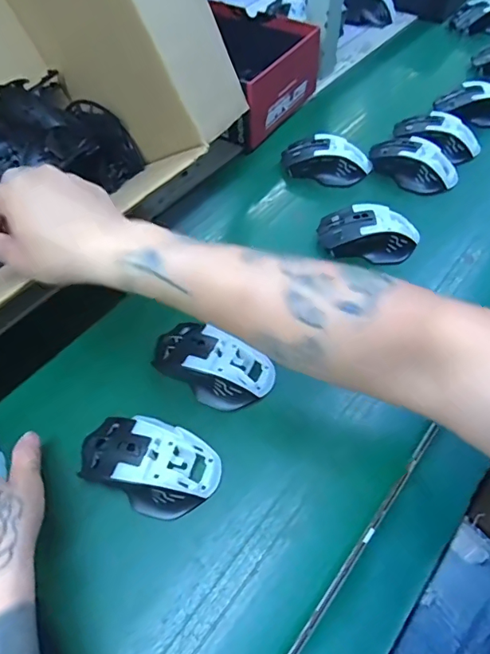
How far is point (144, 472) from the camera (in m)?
0.36
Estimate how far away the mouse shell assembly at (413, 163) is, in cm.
59.3
